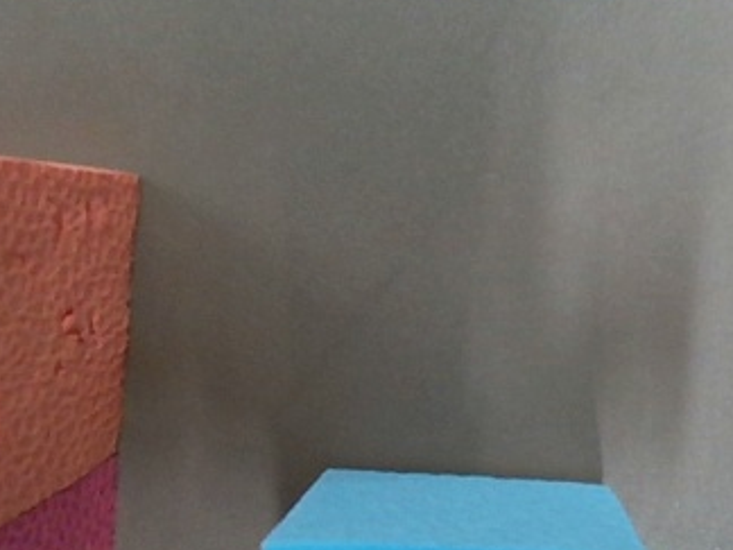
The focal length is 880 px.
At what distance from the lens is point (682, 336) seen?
0.178 meters

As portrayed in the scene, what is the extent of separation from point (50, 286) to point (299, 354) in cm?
5.2

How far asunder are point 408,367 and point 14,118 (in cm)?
9.5

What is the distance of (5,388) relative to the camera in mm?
147

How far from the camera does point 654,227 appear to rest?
0.581 ft

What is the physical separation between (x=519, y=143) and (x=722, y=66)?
45 millimetres

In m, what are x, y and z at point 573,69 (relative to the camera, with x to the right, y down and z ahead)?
(0.042, -0.042, 0.177)

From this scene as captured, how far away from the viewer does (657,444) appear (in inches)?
7.08

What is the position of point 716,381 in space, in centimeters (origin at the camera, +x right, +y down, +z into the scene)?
(7.4, 2.2, 17.7)

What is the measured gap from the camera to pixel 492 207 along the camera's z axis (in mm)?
182

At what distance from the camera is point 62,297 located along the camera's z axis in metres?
0.163

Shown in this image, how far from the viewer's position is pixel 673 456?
17.9cm

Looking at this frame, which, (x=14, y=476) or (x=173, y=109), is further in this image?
(x=173, y=109)

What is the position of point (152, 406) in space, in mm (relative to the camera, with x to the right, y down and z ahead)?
(-45, 28, 195)

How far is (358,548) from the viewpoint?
13.1cm

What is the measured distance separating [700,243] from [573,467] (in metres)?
0.055

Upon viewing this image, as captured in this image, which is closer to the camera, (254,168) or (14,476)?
(14,476)

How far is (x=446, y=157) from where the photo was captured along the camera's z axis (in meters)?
0.182

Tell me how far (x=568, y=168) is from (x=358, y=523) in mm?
84

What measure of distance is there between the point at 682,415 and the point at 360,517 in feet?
0.248
